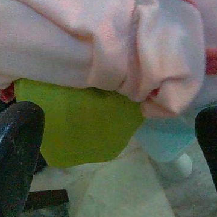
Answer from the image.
The range from the camera to the hanging pink fabric at (92, 24) is 10.1 centimeters.
When the surface at (103, 115) and the surface at (109, 194) are compared by distance to the camera, the closer is the surface at (103, 115).
Out of the surface at (31, 13) and the surface at (117, 182), closest to the camera is the surface at (31, 13).
Looking at the surface at (60, 132) and the surface at (186, 20), the one further back is the surface at (60, 132).
The hanging pink fabric at (92, 24) and the surface at (103, 115) sit about 6.6 centimeters from each other.
